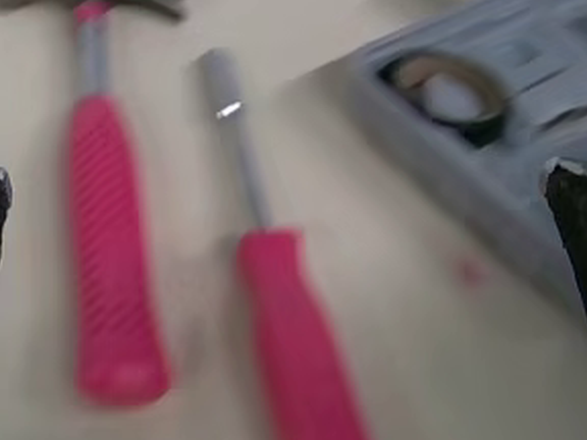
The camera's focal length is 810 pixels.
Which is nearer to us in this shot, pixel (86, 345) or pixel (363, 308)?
pixel (86, 345)

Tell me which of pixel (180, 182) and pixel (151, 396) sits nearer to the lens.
pixel (151, 396)

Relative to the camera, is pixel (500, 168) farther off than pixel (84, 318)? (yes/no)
yes

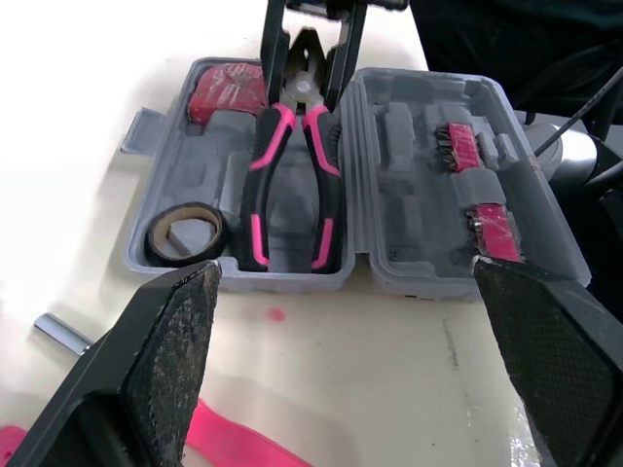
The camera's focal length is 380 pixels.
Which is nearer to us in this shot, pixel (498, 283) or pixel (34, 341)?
pixel (498, 283)

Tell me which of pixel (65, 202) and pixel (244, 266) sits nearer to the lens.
pixel (244, 266)

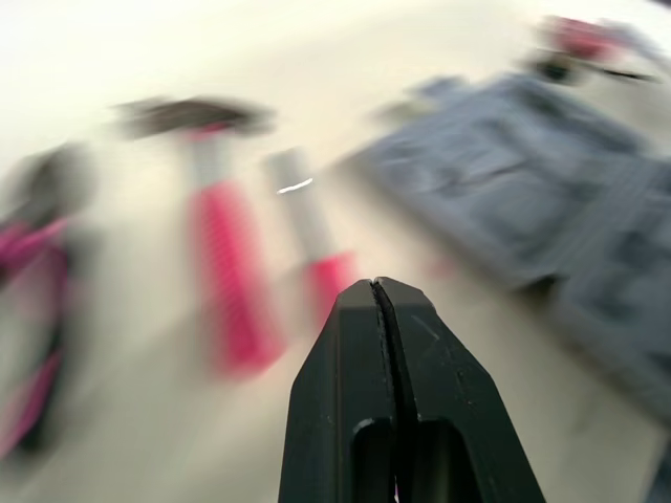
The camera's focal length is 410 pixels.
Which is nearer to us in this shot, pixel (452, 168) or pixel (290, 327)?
pixel (290, 327)

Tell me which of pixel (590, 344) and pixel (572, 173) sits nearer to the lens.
pixel (590, 344)

